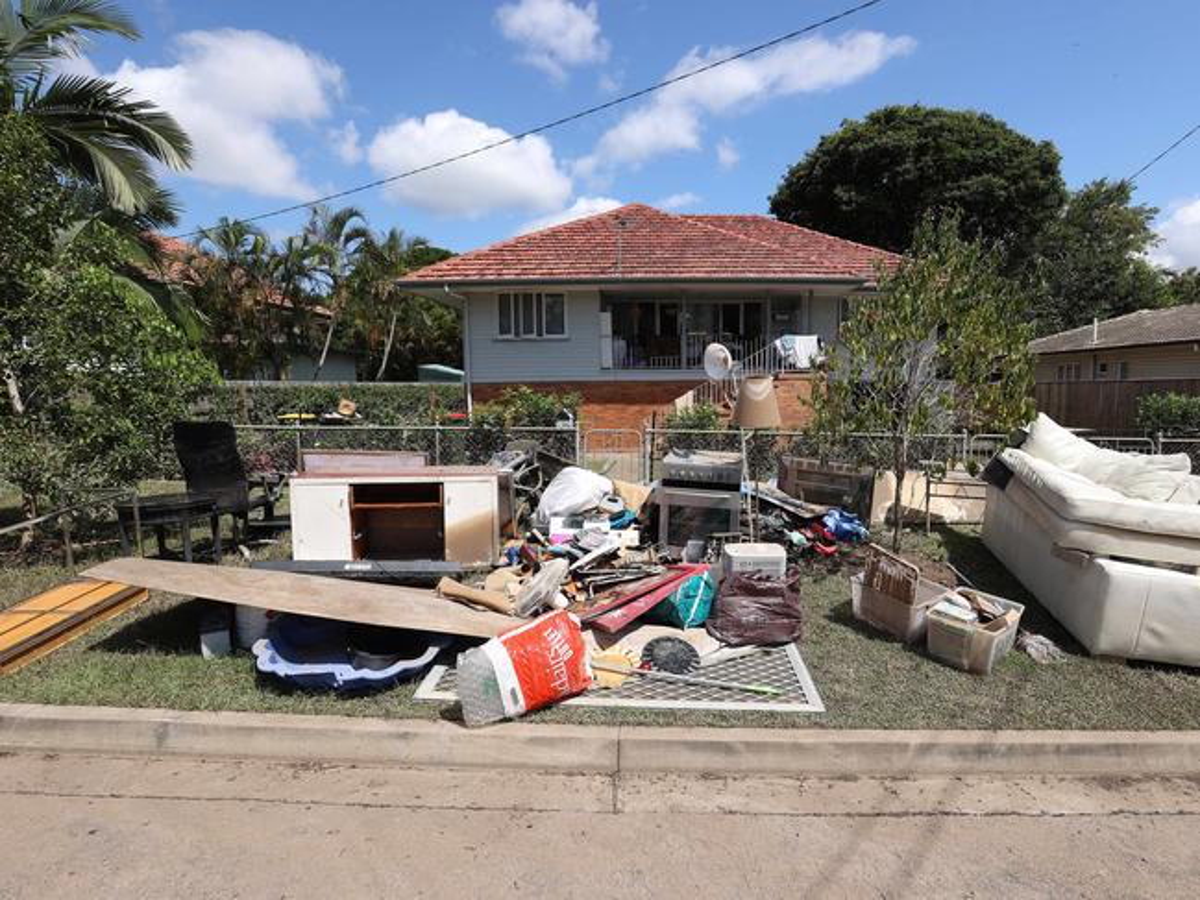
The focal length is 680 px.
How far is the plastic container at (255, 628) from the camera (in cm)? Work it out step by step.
Edge pixels: (249, 606), (249, 651)
Physical size ≈ 28.7 cm
Size in pixels = 651 - 606 = 45 px
Distance from the camera = focal length * physical size / size in pixels = 680 * 28.7 / 45 = 433.7 cm
